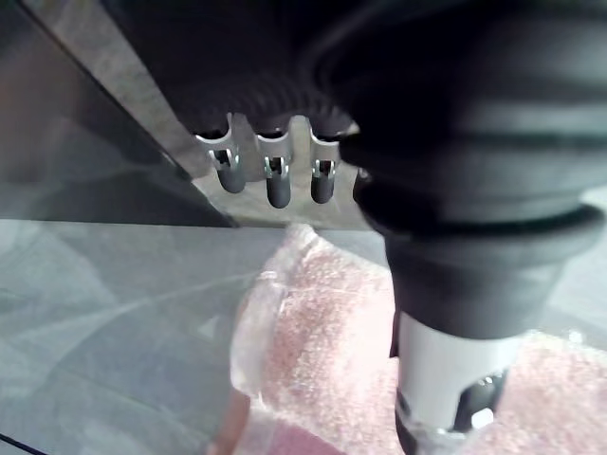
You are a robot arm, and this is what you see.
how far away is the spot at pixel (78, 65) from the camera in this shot It's roughly 5.7 inches from the lens.
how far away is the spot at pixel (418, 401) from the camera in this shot It's roughly 3.8 inches from the lens.
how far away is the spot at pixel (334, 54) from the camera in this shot It's roughly 2.3 inches from the lens.
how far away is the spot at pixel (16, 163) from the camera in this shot It's roughly 9.9 inches from the lens.
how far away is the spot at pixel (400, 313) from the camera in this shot It's roughly 3.2 inches from the lens.
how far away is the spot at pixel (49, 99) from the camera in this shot It's roughly 6.6 inches from the lens.
